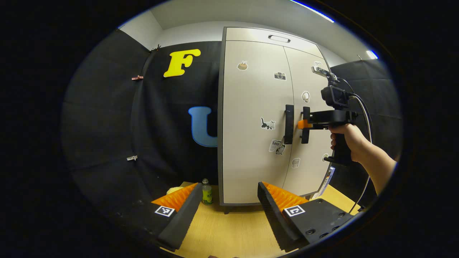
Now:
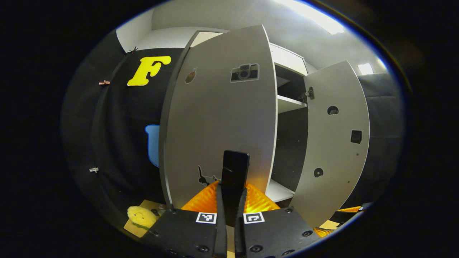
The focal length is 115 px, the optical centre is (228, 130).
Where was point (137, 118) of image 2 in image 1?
[179, 103]
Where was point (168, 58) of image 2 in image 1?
[197, 50]
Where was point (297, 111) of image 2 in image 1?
hidden
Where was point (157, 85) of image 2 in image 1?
[194, 73]
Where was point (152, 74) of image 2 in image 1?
[186, 65]
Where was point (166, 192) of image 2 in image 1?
[221, 154]
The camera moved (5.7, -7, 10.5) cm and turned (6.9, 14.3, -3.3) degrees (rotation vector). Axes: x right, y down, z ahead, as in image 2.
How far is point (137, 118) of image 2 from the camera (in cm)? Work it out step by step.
Same point in image 1: (179, 103)
Lens distortion: too large to triangulate
Depth ≈ 54.3 cm
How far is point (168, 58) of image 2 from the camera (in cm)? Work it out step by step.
Same point in image 1: (197, 50)
Lens distortion: too large to triangulate
Depth ≈ 60.5 cm
